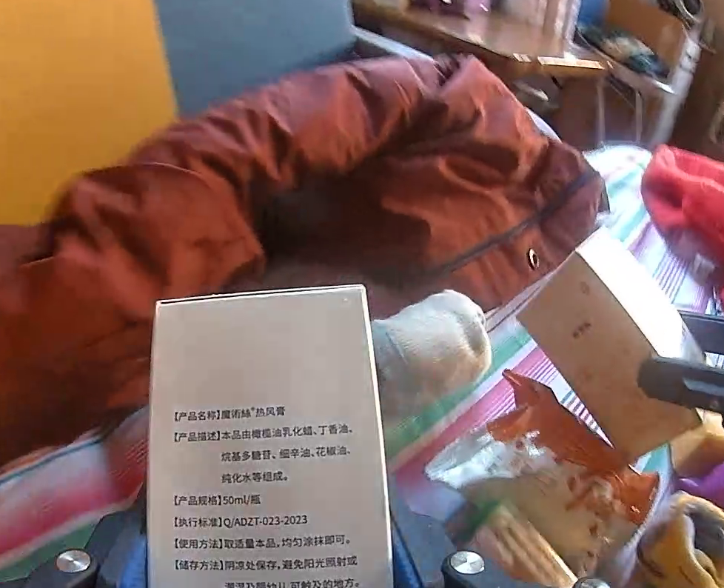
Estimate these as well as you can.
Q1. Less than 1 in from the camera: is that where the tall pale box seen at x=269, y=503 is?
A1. nope

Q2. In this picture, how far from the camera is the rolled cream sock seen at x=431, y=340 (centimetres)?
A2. about 24.8 cm

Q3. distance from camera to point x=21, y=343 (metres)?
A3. about 0.154 m

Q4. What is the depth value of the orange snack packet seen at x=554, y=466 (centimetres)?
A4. about 19.0 cm

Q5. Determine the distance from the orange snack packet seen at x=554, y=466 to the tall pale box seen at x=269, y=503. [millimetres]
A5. about 160 mm

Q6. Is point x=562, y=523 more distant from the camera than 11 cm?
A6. yep

